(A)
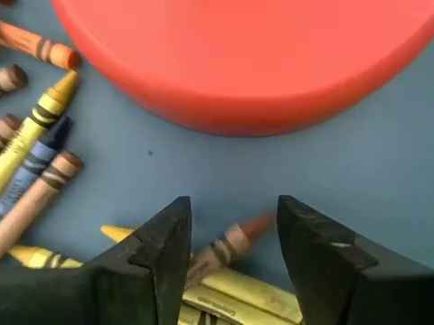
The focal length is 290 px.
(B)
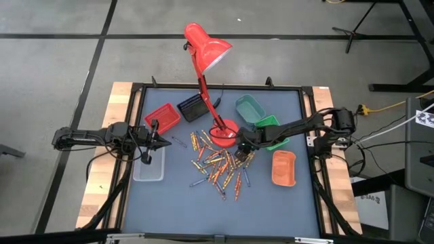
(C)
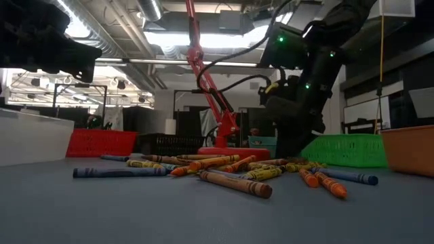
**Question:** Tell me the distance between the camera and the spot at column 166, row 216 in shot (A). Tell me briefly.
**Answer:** I'd say 8.4 centimeters.

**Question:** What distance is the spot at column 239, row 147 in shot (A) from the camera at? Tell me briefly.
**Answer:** Roughly 11.2 centimeters.

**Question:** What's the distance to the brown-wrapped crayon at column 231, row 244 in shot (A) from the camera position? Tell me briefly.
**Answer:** Roughly 10.6 centimeters.

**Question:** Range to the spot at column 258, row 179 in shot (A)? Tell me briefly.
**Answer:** Close to 11.1 centimeters.

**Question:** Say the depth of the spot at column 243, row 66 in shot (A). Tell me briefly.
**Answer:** Looks like 8.6 centimeters.

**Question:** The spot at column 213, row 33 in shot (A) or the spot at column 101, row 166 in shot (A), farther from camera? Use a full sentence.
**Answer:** I'd go with the spot at column 101, row 166 in shot (A).

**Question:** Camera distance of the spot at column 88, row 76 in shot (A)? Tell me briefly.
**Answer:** Somewhere near 11.5 centimeters.

